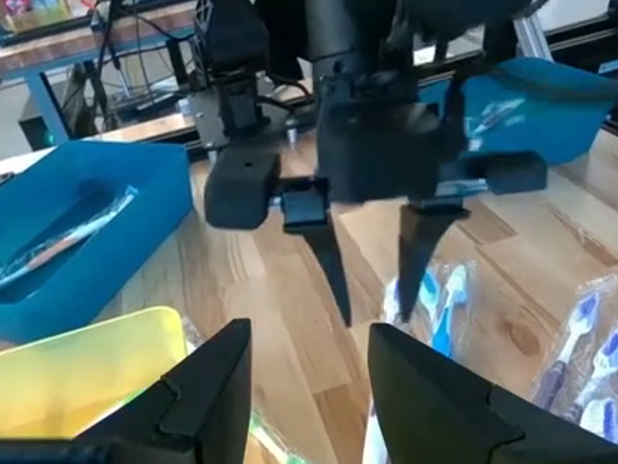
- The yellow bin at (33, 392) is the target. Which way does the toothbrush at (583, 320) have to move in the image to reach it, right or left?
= left
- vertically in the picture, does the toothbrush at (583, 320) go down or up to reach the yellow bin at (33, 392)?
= down
